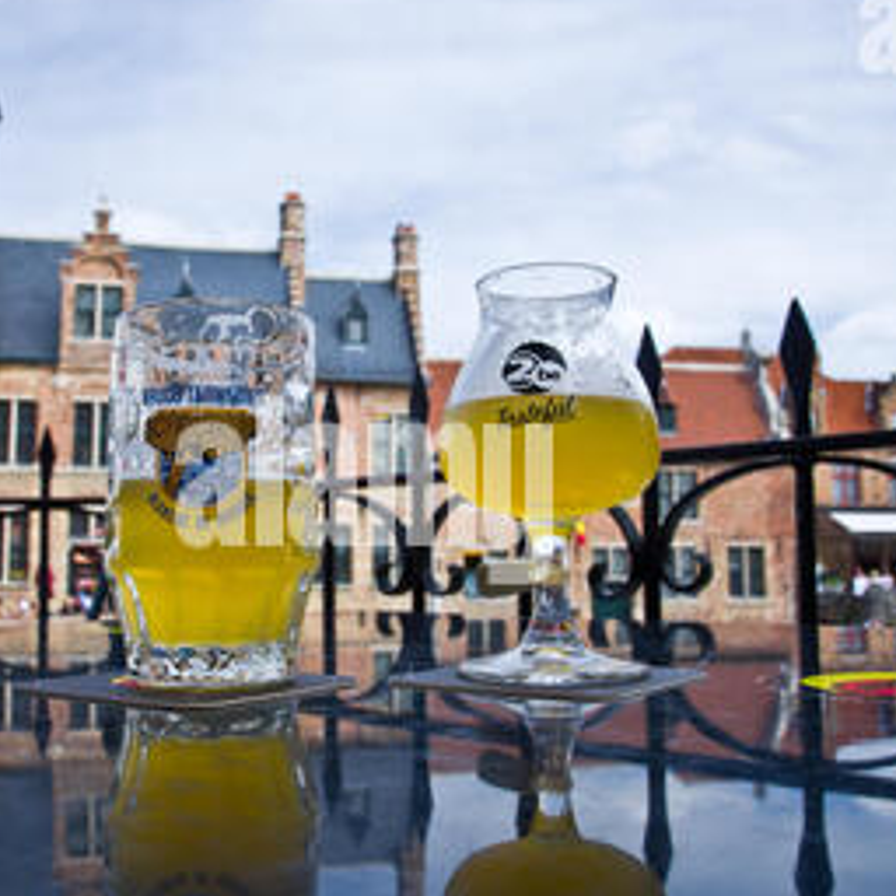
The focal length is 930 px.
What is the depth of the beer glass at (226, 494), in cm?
36.9
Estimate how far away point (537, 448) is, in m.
0.426
